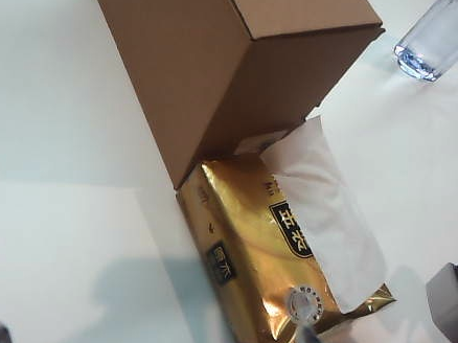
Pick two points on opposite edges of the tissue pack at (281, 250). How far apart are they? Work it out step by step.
True span: about 12.5 cm
Endpoints: (237, 157), (320, 332)
Span in the image = sqrt((320 - 237)^2 + (332 - 157)^2) = 194 px
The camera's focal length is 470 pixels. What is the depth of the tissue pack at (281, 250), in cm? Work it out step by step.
Distance from the camera = focal length * true span / span in the image = 470 * 12.5 / 194 = 30.3 cm
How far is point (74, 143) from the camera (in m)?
0.373
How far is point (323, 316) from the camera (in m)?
0.293
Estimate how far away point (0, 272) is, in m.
0.308
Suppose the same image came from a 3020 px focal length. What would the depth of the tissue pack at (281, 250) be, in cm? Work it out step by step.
Distance from the camera = focal length * true span / span in the image = 3020 * 12.5 / 194 = 194.6 cm
